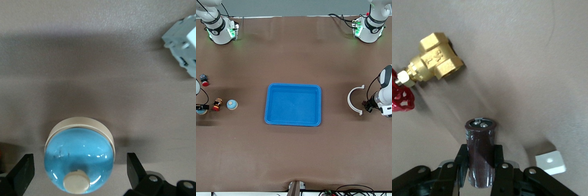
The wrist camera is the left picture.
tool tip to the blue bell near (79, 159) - 0.05 metres
